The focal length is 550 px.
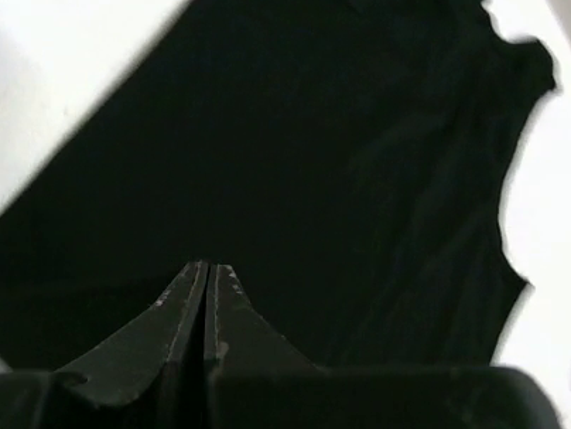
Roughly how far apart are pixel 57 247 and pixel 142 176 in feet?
0.192

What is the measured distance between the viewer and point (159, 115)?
296mm

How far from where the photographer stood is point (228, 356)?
0.083 m

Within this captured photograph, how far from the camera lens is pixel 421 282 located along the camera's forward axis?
1.472ft

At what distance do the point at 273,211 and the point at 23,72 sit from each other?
16.6 cm

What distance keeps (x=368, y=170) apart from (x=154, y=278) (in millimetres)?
185

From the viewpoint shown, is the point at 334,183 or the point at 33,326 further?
the point at 334,183

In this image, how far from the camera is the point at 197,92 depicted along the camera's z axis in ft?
1.022

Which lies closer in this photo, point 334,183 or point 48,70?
point 48,70

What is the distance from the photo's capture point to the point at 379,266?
0.415 meters

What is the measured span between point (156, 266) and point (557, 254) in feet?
1.589

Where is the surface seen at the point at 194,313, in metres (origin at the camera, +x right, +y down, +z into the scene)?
(-0.018, 0.019, 0.104)

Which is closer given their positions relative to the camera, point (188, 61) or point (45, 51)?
point (45, 51)

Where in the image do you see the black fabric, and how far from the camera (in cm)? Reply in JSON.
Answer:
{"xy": [334, 139], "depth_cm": 38.4}

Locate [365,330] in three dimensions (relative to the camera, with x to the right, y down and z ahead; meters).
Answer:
(0.056, 0.083, 0.403)

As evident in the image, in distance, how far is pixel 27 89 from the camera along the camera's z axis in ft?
0.815

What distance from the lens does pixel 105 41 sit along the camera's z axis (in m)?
0.275

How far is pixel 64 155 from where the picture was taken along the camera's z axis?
0.856ft
